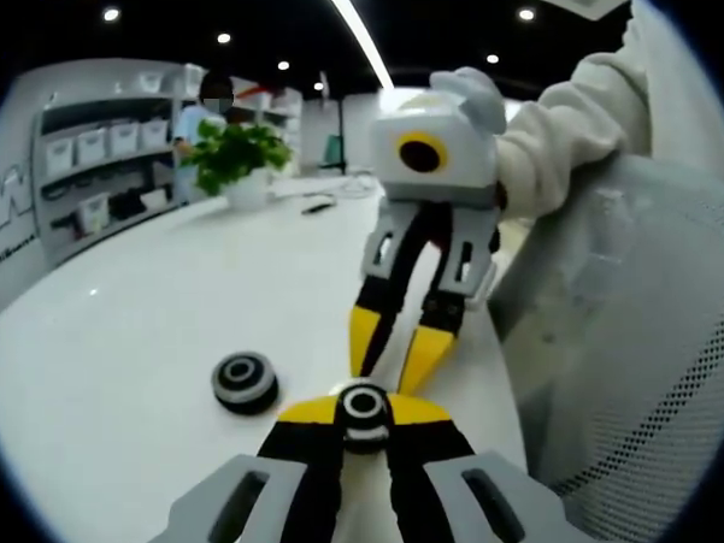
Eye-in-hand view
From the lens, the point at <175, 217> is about 808 mm away.
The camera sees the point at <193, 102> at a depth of 1724 mm.
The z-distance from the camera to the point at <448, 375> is 158 mm.
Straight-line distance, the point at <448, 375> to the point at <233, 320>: 189 mm.
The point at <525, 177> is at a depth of 173 mm.
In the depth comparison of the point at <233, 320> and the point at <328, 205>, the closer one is the point at <233, 320>.
